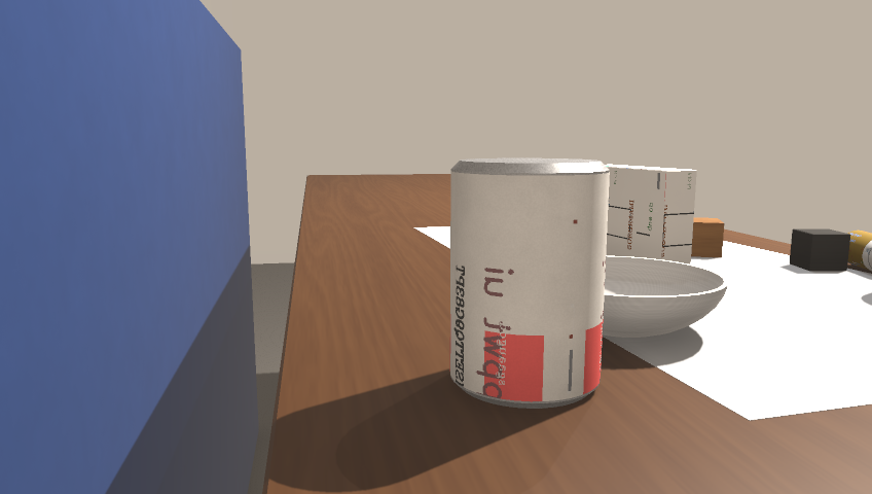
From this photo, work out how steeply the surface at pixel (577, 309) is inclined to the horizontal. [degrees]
90
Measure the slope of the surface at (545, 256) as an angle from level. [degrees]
90
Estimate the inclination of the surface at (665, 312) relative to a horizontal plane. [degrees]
63
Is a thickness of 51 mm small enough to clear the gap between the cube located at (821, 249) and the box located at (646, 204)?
yes
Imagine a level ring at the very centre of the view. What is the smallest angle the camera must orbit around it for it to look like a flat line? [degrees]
10
